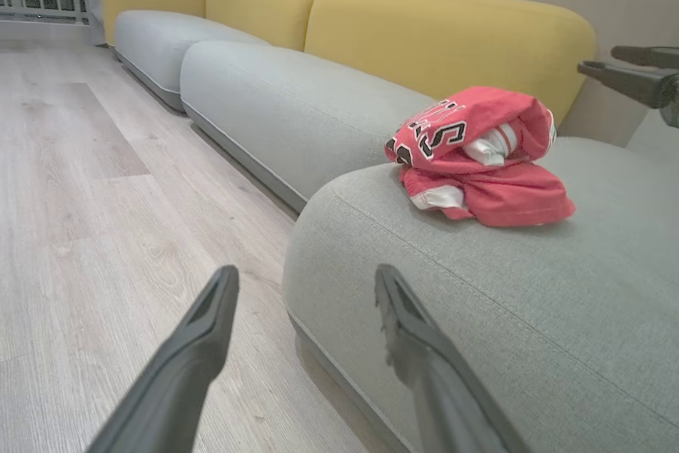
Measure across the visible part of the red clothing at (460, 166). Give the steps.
Actual size ≈ 17.7 cm
Edges: (401, 181), (550, 145)
Size in the image = sqrt((550 - 401)^2 + (181 - 145)^2) = 153 px
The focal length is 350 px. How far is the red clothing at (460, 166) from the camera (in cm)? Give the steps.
Distance = focal length * actual size / size in the image = 350 * 17.7 / 153 = 40.5 cm
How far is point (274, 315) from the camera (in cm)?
73.5
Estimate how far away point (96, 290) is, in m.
0.708
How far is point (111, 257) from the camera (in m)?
0.798
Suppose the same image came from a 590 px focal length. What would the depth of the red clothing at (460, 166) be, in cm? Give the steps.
Distance = focal length * actual size / size in the image = 590 * 17.7 / 153 = 68.3 cm
